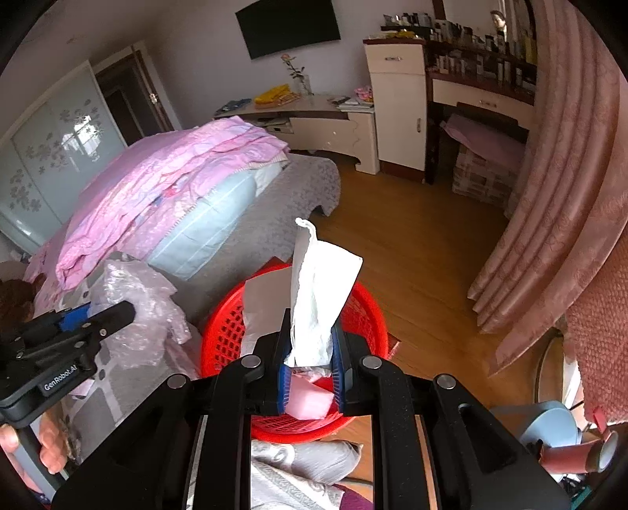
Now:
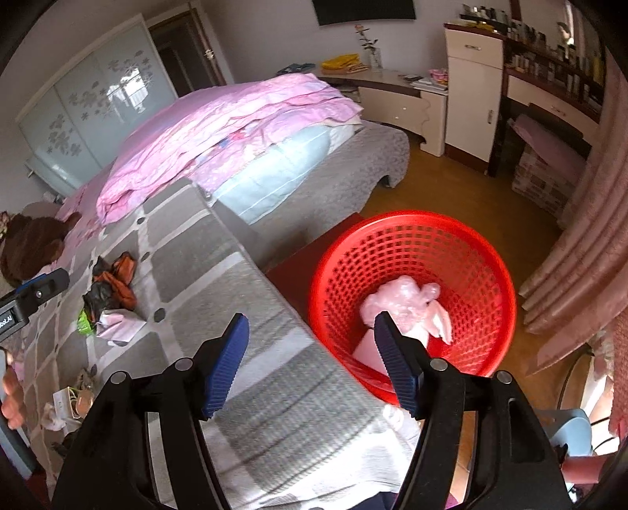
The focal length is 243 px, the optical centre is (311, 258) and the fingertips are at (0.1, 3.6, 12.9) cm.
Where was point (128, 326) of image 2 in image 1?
[84, 383]
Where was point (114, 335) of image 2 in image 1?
[76, 390]
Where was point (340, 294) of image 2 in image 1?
[237, 345]
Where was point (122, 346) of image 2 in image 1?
[82, 399]
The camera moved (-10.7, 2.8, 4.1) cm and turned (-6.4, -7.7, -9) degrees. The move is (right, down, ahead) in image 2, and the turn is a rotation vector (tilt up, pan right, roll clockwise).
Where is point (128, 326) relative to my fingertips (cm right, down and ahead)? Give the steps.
Match in image 1: (84, 383)
Lens distortion: too large to triangulate
Depth by eye ≈ 17.4 cm
Right of the camera ≈ -17.3 cm
Down from the camera ≈ 6.5 cm
Offset = (right, down, depth) − fingertips = (-17.3, 6.5, 17.4) − (0.1, 3.6, 12.9) = (-17.4, 2.9, 4.5) cm
Between the fingers? no
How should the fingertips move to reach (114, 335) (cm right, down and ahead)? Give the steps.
Match in image 1: (76, 390)
Lens distortion: too large to triangulate
Depth by eye ≈ 16.5 cm
Right of the camera ≈ -18.7 cm
Down from the camera ≈ 7.3 cm
Offset = (right, down, depth) − fingertips = (-18.7, 7.3, 16.5) − (0.1, 3.6, 12.9) = (-18.8, 3.7, 3.6) cm
Between the fingers? no
